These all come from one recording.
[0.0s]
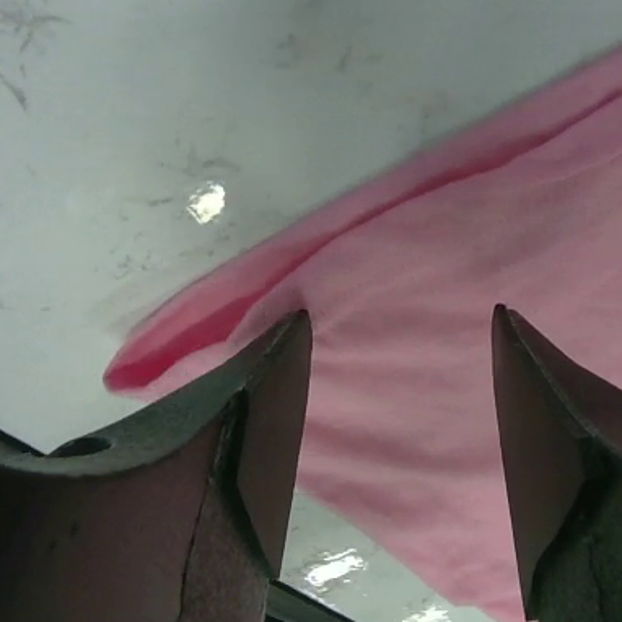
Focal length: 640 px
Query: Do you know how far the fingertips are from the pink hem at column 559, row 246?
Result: approx. 1.8 inches
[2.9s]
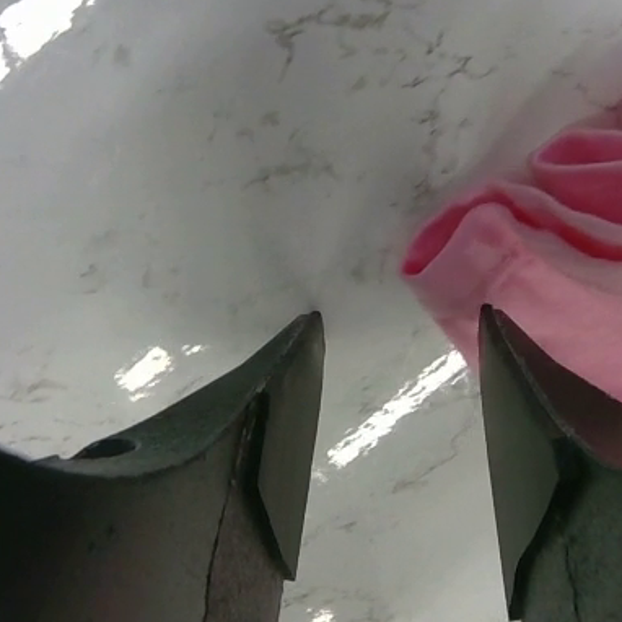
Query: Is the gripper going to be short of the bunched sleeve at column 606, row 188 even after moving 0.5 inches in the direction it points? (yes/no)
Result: yes
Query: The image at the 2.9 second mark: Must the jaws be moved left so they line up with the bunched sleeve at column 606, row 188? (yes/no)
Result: no
